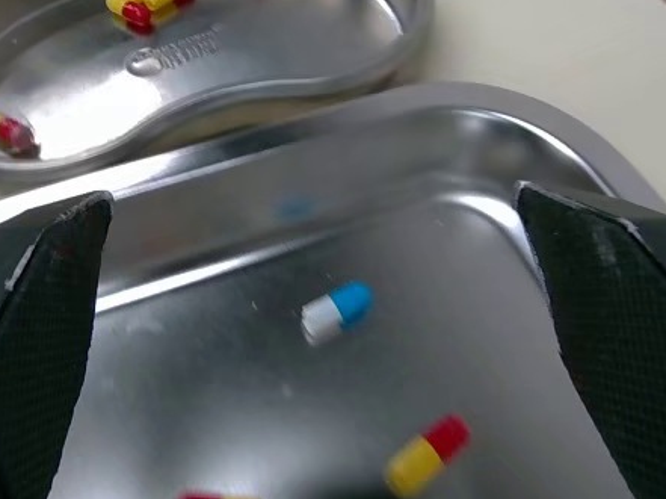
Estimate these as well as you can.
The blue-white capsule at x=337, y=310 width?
1.0cm
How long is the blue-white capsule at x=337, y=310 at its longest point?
2.1cm
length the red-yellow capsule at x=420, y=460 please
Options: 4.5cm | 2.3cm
2.3cm
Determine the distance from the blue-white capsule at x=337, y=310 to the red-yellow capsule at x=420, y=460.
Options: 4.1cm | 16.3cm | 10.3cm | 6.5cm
4.1cm
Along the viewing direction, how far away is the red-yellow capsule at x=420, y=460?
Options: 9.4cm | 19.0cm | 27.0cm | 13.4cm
13.4cm
